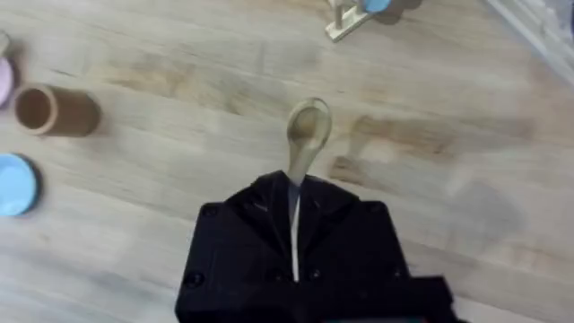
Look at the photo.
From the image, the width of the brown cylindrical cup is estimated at 5.3 cm.
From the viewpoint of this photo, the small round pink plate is 40.7 cm away.
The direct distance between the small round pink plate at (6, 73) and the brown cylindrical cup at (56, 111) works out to 13.1 cm.
